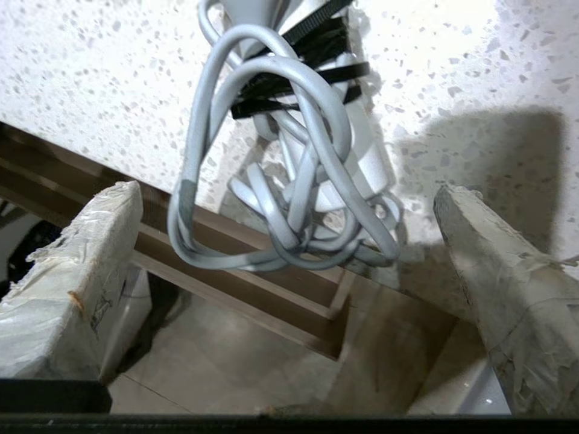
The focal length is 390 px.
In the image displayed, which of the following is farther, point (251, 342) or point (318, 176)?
point (251, 342)

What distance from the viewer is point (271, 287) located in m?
0.730

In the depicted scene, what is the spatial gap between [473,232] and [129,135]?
180 mm

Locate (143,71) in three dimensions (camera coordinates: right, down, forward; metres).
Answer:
(-0.078, -0.077, 0.200)

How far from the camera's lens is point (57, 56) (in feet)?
0.688

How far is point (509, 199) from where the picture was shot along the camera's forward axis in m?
0.171

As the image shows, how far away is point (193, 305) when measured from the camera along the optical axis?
1.230 meters

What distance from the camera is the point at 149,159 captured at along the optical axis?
0.682 feet

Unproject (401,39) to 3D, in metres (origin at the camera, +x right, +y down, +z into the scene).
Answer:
(0.048, -0.077, 0.172)

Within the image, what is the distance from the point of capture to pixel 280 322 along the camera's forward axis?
2.157 ft

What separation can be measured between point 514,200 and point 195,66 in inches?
6.29

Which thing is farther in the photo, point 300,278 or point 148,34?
point 300,278

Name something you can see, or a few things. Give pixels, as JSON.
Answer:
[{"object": "cord", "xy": [293, 151]}]

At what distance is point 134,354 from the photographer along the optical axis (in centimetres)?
105.1

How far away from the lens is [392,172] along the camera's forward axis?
182 millimetres

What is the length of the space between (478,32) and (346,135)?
3.47 inches

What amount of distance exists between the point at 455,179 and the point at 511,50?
5.5 cm

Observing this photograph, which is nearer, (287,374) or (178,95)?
(178,95)
